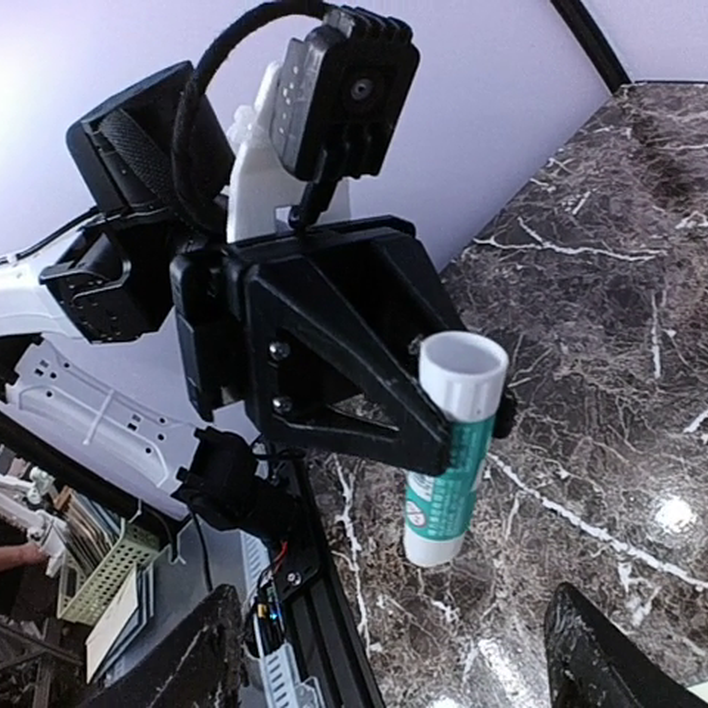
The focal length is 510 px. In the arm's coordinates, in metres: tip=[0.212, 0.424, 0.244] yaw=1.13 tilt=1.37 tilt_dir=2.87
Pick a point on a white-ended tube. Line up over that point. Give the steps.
White-ended tube: at (462, 368)
Going straight down, the gripper lands at: (658, 694)
Gap right in the picture ≈ 0.023 m, after correcting for the viewing angle (in raw pixels, the point is left of the landing spot)
Gap up in the picture ≈ 0.059 m
Picture right, in the arm's axes = (cos(yaw), sin(yaw)) = (cos(1.13), sin(1.13)) = (0.427, 0.904)
Picture up, in the arm's axes = (-sin(yaw), cos(yaw)) = (-0.904, 0.427)
Move = gap right * picture right + gap up * picture up = 0.023 * (0.427, 0.904) + 0.059 * (-0.904, 0.427) = (-0.044, 0.046) m
New position = tip + move = (0.212, 0.424) + (-0.044, 0.046) = (0.168, 0.470) m
Distance to move = sqrt((-0.044)^2 + 0.046^2) = 0.064 m
Lined up already (within 0.02 m)? 0.064 >= 0.02, so no
